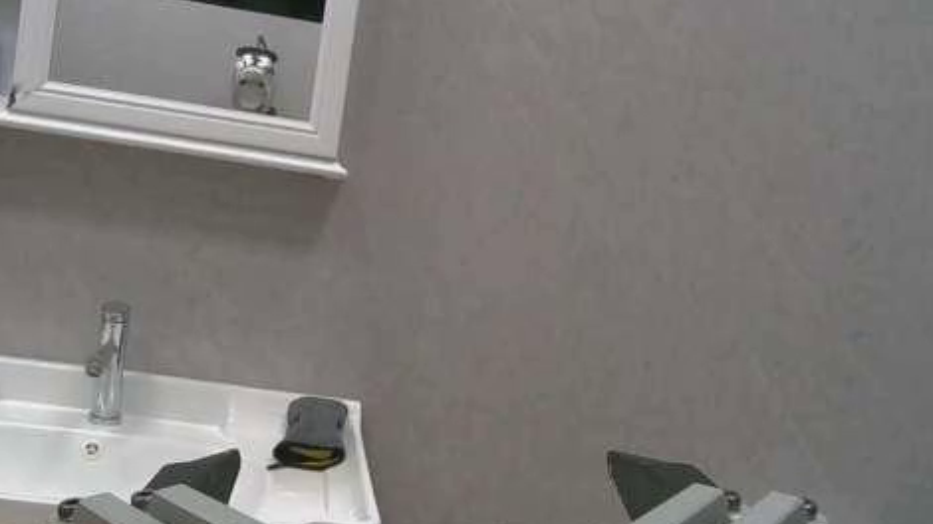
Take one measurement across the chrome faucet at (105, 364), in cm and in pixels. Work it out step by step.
Real size ≈ 18.7 cm
Opposite edges: (101, 424), (111, 303)
Apparent size = √((111 − 101)² + (424 − 303)²) = 121 px
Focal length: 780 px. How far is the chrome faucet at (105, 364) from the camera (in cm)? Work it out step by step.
Depth = focal length × real size / apparent size = 780 × 18.7 / 121 = 120.5 cm
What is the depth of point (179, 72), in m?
1.130
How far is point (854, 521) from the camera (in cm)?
132.7
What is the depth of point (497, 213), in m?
1.221
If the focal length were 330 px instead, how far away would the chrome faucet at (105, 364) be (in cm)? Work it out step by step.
Depth = focal length × real size / apparent size = 330 × 18.7 / 121 = 51.0 cm
